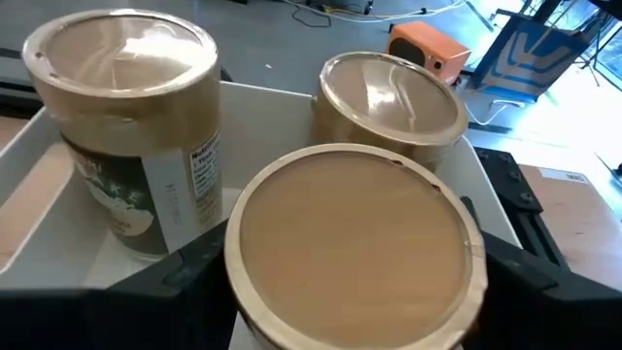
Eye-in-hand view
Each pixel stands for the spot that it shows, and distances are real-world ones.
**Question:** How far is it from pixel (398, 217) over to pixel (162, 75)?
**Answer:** about 9.3 cm

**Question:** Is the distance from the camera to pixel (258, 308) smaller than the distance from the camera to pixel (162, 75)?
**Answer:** yes

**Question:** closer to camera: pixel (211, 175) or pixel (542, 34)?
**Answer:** pixel (211, 175)

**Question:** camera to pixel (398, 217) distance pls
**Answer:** about 8.2 cm

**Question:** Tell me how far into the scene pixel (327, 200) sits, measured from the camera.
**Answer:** about 8.5 cm

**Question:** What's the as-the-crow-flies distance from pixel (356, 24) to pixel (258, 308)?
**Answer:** about 264.0 cm

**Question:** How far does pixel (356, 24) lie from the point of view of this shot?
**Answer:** about 240.1 cm

